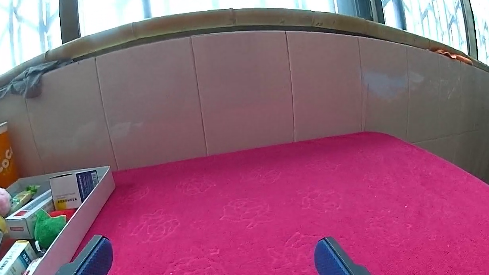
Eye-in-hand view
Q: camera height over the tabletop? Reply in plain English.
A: The camera is 17.2 cm above the tabletop.
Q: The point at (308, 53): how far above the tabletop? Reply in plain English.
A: Relative to the tabletop, the height of the point at (308, 53) is 19.1 cm.
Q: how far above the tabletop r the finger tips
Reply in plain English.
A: The fingertips are 8.6 cm off the tabletop.
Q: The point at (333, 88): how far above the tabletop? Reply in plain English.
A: Relative to the tabletop, the height of the point at (333, 88) is 11.1 cm.
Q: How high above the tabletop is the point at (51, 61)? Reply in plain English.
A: The point at (51, 61) is 27.8 cm above the tabletop.
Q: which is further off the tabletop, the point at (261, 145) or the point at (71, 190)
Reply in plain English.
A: Of the point at (261, 145) and the point at (71, 190), the point at (71, 190) is higher.
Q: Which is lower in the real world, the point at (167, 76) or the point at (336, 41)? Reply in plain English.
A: Of the point at (167, 76) and the point at (336, 41), the point at (167, 76) is lower.
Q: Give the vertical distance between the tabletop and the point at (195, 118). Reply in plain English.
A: Measured up from the tabletop, the point at (195, 118) is at 8.1 cm.
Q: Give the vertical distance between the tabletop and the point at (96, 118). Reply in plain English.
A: Relative to the tabletop, the height of the point at (96, 118) is 12.3 cm.
